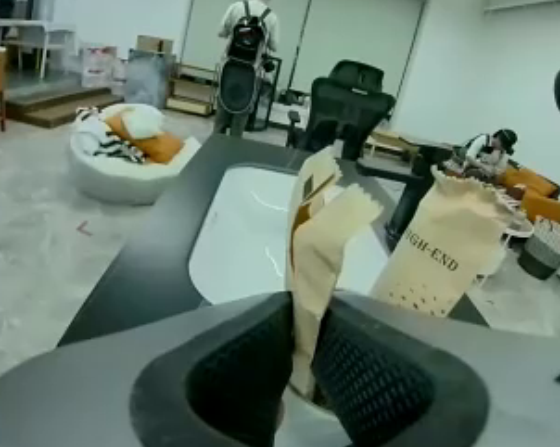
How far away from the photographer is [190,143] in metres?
2.21

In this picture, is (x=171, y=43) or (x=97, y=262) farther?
(x=171, y=43)

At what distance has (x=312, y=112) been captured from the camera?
1.67 metres

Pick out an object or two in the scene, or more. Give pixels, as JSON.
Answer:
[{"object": "beige paper wrapper", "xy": [310, 243]}]

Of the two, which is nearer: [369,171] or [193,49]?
[369,171]

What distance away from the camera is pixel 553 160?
94.20 inches

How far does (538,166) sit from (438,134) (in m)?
2.02

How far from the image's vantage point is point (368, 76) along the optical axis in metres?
1.50

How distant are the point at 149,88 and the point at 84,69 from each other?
110.1 centimetres

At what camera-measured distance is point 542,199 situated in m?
2.14

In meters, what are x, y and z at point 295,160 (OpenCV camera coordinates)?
(0.042, -0.171, 0.750)

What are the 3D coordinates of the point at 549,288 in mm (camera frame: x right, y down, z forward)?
(2347, 709, 1913)

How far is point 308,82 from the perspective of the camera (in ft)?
13.60

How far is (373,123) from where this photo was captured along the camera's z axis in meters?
1.69

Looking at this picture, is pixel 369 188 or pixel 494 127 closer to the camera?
pixel 369 188

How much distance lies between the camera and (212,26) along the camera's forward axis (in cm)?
376.5

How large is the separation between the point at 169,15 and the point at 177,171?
11.480 feet

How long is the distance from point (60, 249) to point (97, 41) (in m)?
4.38
